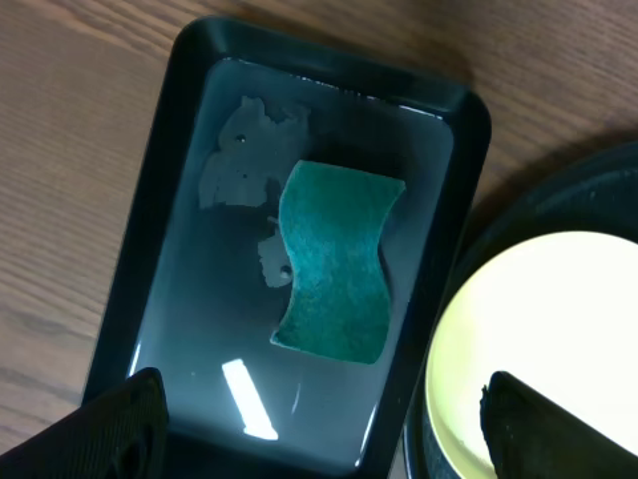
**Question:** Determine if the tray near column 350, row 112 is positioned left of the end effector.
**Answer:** no

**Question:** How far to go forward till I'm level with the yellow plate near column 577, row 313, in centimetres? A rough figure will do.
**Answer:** Around 16 cm to go.

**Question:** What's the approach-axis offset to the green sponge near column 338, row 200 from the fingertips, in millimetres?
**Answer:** Something like 166 mm.

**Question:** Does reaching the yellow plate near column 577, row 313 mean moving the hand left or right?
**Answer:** My answer: right.

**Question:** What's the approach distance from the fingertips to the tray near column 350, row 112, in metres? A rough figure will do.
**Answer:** Roughly 0.22 m ahead of the tips.

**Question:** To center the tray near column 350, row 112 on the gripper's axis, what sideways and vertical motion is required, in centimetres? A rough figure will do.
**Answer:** Go 2 cm right and 2 cm up.

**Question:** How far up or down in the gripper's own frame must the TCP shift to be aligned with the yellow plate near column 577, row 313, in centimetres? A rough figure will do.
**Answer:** It's 10 cm down in the gripper's frame.

